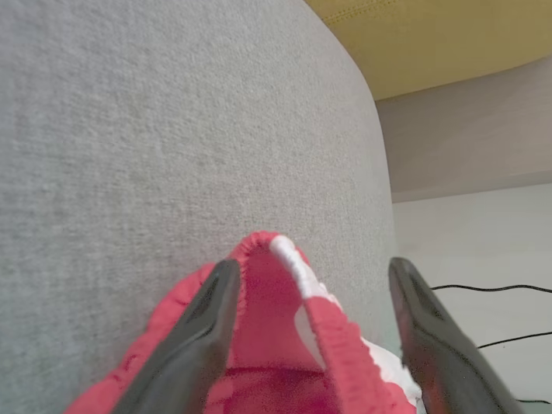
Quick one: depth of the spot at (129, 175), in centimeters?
I'd estimate 14.6 centimeters.
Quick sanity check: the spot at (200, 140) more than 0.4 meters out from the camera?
no
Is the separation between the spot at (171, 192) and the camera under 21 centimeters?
yes
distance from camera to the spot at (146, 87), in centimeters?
Roughly 16.0 centimeters.
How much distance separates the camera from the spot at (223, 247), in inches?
Its depth is about 7.2 inches.
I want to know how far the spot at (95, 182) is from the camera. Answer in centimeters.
Depth: 13.2 centimeters.
